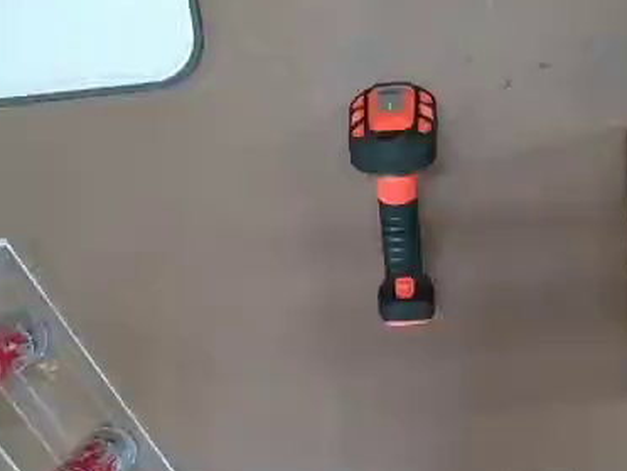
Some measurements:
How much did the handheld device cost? Can't tell from the photo
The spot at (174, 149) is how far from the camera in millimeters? It's roughly 613 millimetres from the lens.
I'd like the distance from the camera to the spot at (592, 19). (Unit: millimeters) 532 millimetres, roughly.
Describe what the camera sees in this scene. A handheld device in orange and black lies on a plain brownish surface. Part of a white panel with a dark rounded border shows at the upper left, and a clear container or frame with red items is cut off at the lower left. The rest of the surface is mostly empty.
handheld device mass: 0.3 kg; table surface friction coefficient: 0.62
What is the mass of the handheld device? The handheld device's mass is given as 0.3 kg.
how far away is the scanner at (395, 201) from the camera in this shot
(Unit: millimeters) Estimated at 511 millimetres.
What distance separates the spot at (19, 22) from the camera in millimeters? Depth: 612 millimetres.
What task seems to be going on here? Possibly picking up a handheld tool
